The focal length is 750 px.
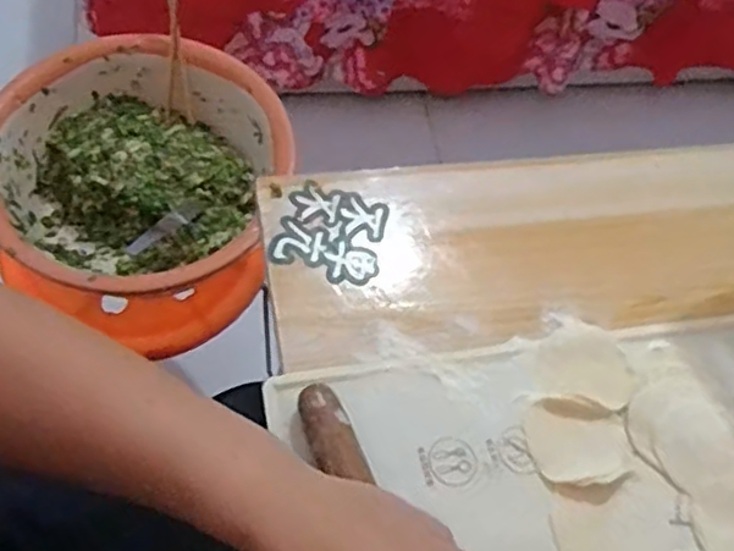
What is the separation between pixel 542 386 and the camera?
489mm

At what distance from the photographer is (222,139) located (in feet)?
2.575

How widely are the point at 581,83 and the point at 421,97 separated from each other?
0.933ft

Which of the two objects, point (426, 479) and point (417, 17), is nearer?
point (426, 479)

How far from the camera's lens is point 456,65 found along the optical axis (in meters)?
1.243

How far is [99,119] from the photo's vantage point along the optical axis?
2.480 feet

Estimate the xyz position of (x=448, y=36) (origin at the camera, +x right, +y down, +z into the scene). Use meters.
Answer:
(0.126, -0.374, 1.176)

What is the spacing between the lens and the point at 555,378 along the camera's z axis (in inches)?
19.49

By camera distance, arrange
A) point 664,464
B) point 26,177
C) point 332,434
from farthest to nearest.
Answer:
point 26,177 > point 664,464 > point 332,434

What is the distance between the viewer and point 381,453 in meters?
0.453

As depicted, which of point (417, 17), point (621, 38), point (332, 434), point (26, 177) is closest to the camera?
point (332, 434)

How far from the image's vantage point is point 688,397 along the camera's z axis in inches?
19.50

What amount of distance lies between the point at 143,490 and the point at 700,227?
0.452 meters

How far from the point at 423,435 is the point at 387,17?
812 mm

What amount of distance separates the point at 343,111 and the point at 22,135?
0.688 m

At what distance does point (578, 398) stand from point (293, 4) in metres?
0.799

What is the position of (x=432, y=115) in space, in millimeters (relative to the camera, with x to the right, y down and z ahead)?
(116, -286, 1347)

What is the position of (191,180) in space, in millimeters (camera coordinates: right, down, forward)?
(-177, -96, 739)

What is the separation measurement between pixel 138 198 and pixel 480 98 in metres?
0.786

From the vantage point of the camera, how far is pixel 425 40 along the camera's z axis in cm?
117.6

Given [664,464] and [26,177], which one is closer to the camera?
[664,464]

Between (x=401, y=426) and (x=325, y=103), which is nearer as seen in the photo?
(x=401, y=426)

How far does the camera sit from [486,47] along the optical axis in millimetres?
1219
